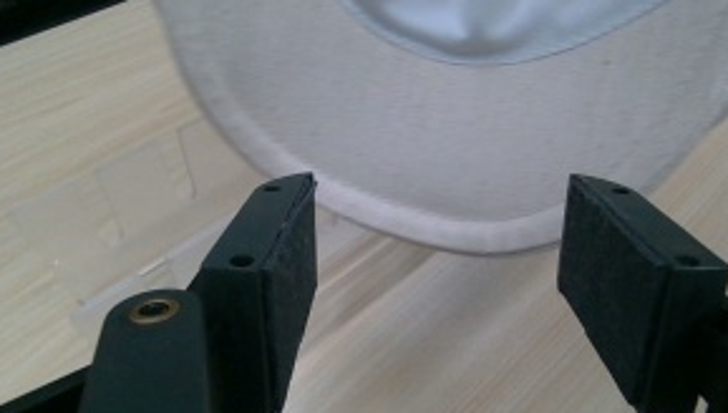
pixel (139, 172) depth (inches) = 10
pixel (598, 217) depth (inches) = 4
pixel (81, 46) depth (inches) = 17
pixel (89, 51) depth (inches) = 17
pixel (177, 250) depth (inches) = 11
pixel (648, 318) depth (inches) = 3
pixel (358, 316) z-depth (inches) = 10
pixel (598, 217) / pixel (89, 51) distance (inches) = 17
